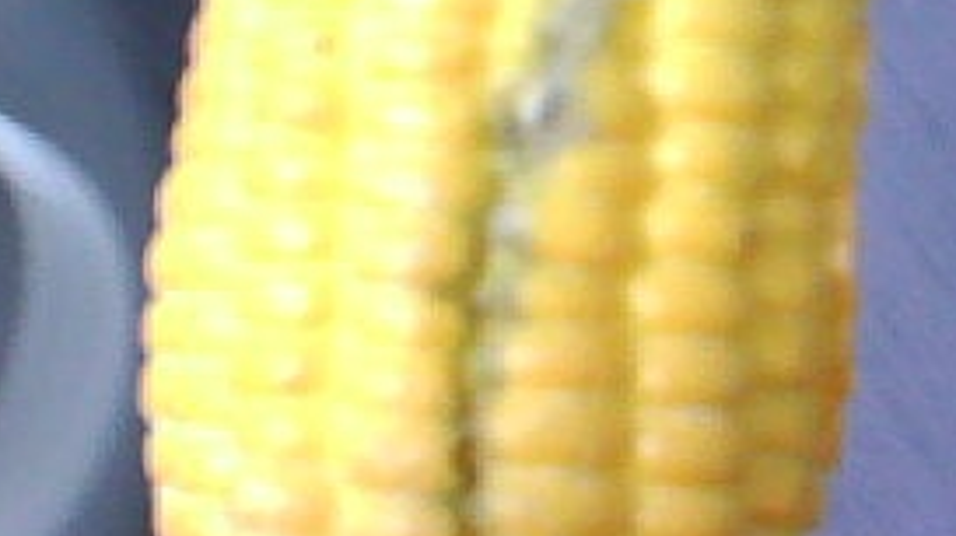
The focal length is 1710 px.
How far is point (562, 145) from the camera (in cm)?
7.8
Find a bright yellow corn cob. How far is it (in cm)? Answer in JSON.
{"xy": [502, 310], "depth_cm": 7.9}
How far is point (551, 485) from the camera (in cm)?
7.8
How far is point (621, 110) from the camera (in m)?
0.079
